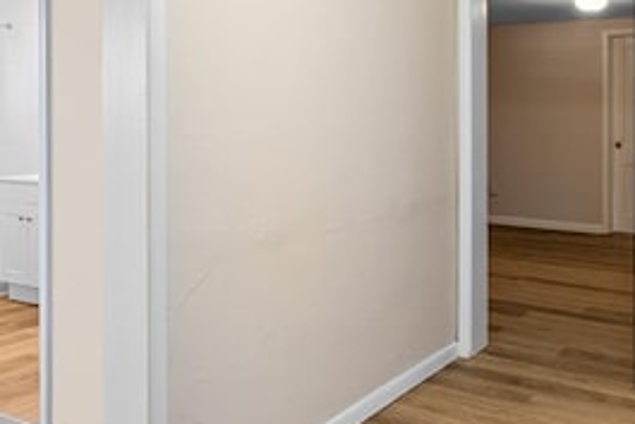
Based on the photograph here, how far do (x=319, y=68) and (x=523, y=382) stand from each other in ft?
6.22

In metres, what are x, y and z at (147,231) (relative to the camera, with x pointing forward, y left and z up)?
(2.20, 0.49, -0.05)

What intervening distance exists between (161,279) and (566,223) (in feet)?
22.7

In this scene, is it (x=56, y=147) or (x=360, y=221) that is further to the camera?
(x=360, y=221)

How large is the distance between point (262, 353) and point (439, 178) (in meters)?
1.55

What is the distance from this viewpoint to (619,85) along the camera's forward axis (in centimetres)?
798

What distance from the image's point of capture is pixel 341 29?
9.89 feet

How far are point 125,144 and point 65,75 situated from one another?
16.1 inches

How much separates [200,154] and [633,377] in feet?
8.47

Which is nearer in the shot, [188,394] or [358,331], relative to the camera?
[188,394]

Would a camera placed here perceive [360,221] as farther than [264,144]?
Yes

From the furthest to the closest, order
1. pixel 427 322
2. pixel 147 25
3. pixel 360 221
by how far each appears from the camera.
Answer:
pixel 427 322 → pixel 360 221 → pixel 147 25

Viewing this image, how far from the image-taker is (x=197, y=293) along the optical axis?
2.40m

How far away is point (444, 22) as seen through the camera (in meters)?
3.80

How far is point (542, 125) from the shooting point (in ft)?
27.8

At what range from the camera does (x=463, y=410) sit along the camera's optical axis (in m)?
3.41

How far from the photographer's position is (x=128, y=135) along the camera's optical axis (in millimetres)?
2196

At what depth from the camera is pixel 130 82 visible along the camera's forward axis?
218cm

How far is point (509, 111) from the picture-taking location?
869 centimetres

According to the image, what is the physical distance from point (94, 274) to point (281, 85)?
902 millimetres

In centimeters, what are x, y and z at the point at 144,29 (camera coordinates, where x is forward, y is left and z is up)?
(214, 49, 52)

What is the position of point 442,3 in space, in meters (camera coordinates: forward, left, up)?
(3.77, -0.62, 1.05)

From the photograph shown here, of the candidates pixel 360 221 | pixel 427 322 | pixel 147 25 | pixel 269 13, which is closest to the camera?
pixel 147 25
